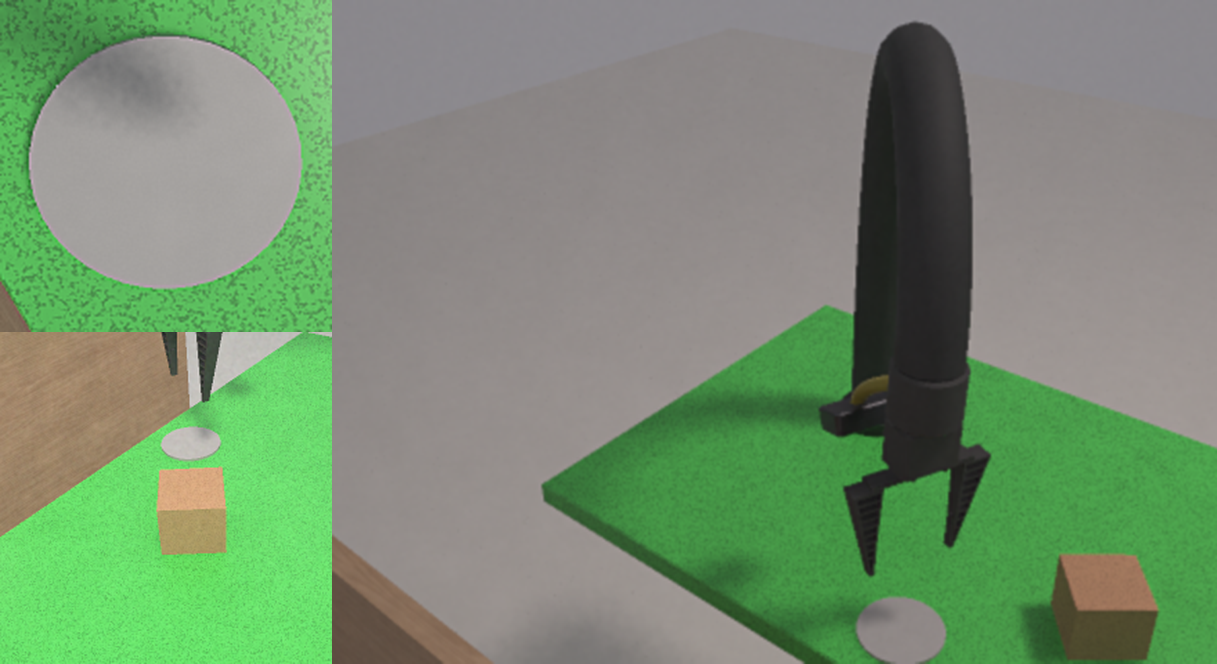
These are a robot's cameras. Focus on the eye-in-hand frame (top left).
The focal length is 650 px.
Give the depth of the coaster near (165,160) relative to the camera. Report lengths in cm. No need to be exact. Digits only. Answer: 21
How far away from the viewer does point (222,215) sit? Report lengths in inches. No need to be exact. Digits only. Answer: 8
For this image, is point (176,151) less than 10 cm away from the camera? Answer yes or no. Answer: no
